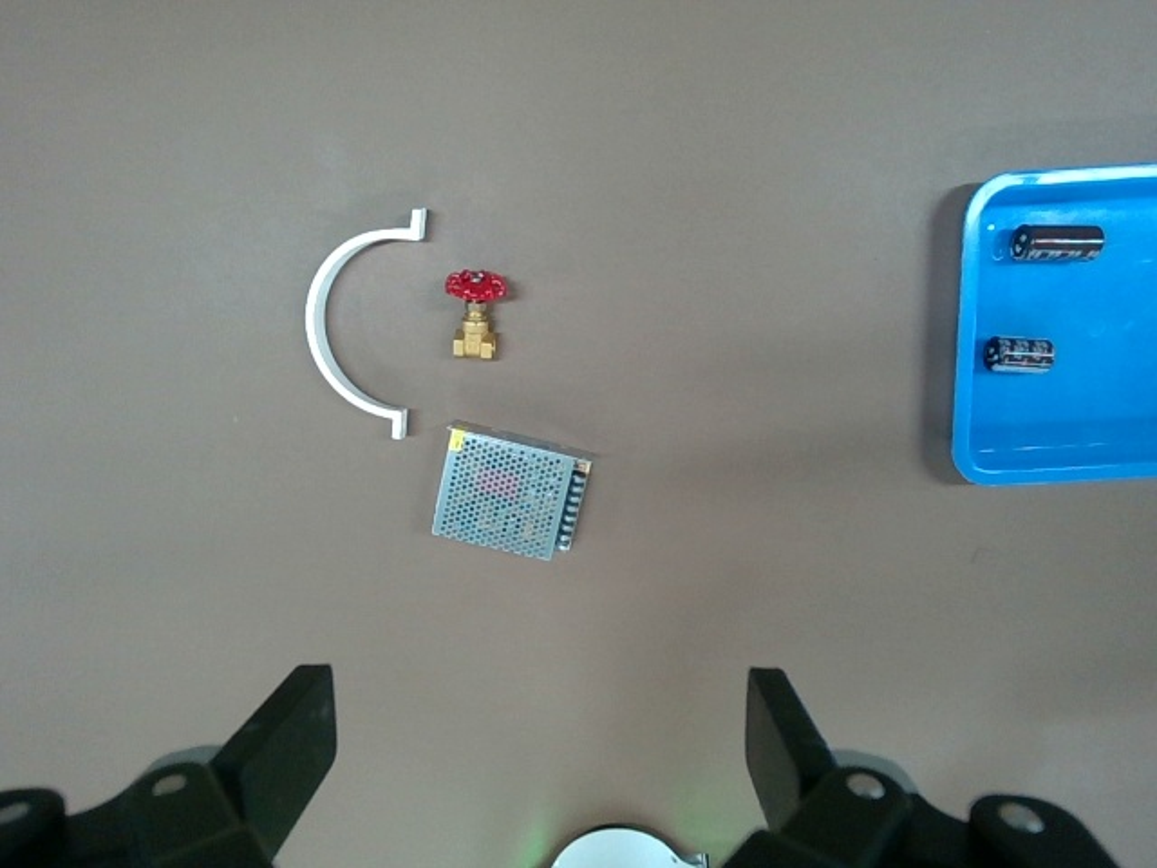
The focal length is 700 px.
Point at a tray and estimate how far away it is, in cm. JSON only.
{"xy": [1074, 424], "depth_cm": 63.5}
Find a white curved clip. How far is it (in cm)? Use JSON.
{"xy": [322, 281], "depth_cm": 59.7}
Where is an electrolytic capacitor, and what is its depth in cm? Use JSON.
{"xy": [1034, 243], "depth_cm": 57.7}
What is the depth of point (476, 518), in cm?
62.7
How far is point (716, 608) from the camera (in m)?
0.68
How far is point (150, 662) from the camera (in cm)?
69.3
